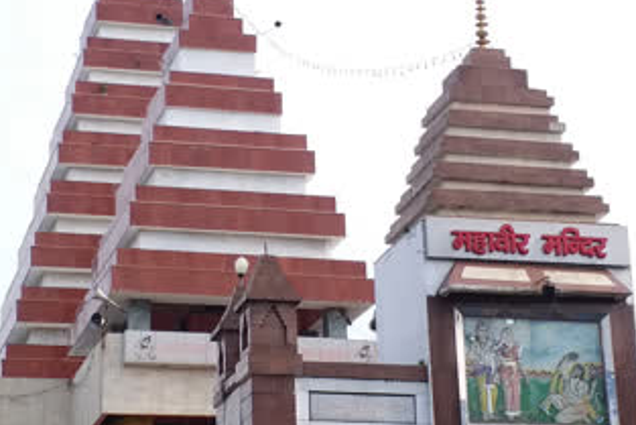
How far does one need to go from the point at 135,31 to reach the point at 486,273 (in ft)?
93.0

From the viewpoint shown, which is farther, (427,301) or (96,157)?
(96,157)

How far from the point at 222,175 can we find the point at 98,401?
7474 millimetres

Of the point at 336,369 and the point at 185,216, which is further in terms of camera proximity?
the point at 185,216

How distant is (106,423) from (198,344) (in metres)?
3.38

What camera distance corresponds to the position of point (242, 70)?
47.3 meters

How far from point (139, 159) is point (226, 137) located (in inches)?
100

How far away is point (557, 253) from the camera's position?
98.6 ft

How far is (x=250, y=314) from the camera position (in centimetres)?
2846

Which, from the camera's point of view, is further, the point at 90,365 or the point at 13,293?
the point at 13,293

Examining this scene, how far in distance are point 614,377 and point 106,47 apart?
28921 mm

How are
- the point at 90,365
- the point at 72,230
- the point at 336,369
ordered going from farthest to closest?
the point at 72,230
the point at 90,365
the point at 336,369

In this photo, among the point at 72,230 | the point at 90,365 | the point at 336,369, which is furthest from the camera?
the point at 72,230

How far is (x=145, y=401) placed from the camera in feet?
135

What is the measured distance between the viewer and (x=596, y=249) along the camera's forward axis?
30.3 m

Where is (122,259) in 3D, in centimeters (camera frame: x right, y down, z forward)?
(-513, 123, 4276)

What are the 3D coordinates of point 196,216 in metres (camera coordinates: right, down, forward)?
(-3.29, 0.11, 43.81)

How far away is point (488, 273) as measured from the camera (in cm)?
2942

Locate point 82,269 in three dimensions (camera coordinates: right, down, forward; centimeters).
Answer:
(-720, 174, 4962)

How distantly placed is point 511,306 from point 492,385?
1.47m

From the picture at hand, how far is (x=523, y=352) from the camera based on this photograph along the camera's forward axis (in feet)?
95.9

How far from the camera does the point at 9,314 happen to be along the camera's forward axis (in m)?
52.4

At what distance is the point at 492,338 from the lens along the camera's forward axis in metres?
29.1
